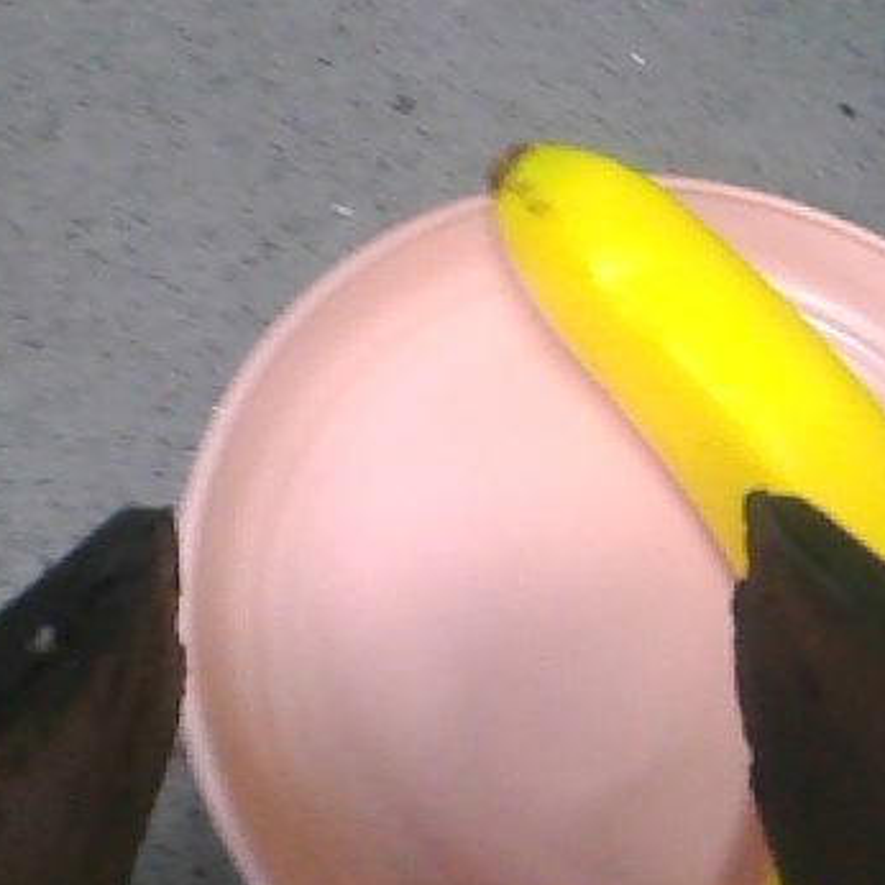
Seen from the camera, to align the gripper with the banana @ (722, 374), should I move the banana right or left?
left
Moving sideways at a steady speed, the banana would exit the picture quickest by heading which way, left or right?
right
